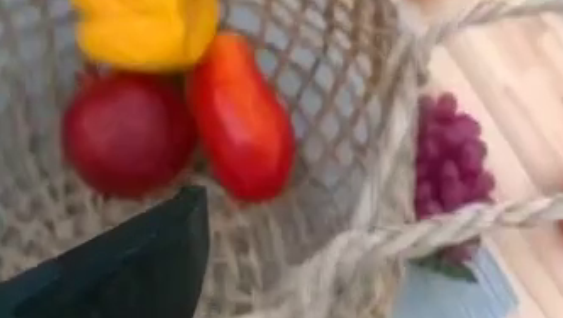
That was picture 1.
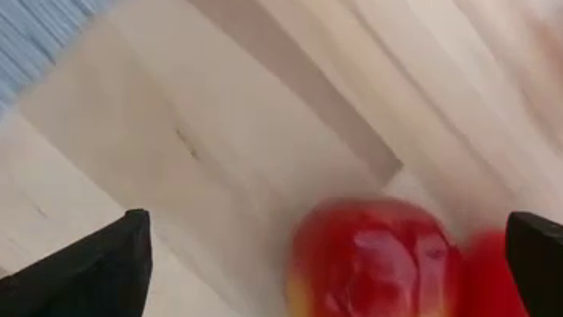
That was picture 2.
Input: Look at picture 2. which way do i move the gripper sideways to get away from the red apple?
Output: left
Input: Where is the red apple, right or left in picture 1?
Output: left
